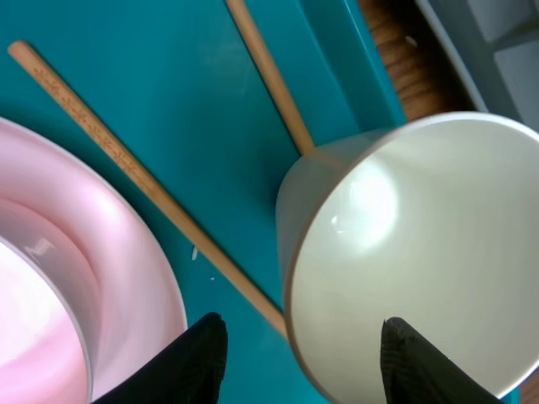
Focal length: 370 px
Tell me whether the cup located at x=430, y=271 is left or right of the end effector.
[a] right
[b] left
[a] right

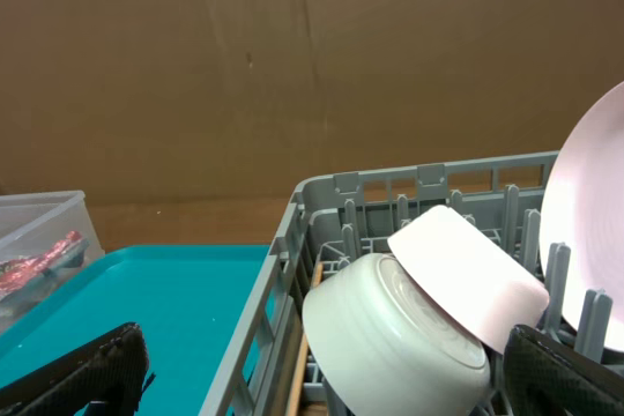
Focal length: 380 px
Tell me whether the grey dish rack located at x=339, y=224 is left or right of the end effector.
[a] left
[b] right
[b] right

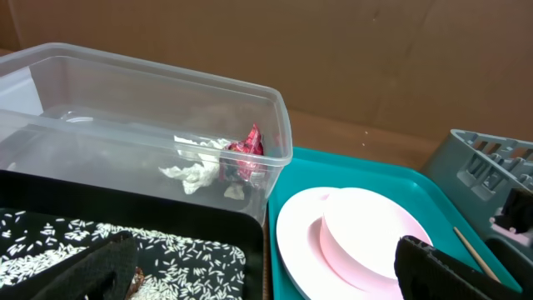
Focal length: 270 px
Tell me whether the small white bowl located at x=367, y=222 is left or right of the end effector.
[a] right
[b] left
[a] right

